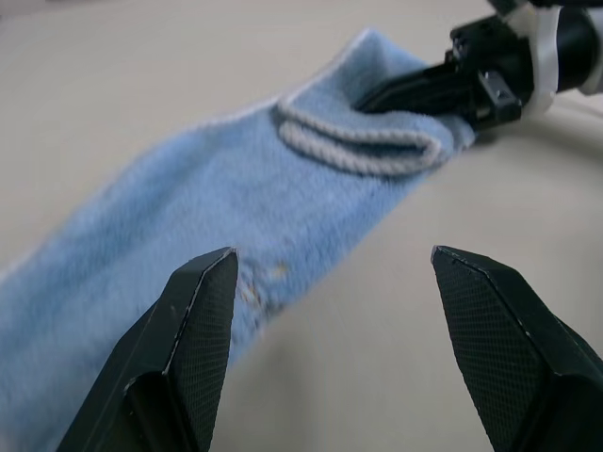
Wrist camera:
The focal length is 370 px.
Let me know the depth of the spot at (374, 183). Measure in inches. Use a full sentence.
The distance from the camera to the spot at (374, 183) is 8.1 inches.

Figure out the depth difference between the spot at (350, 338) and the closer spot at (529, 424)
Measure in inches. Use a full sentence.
The distance from the camera to the spot at (350, 338) minus the distance to the spot at (529, 424) comes out to 3.2 inches.

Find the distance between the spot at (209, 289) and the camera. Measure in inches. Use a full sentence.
The camera is separated from the spot at (209, 289) by 3.2 inches.

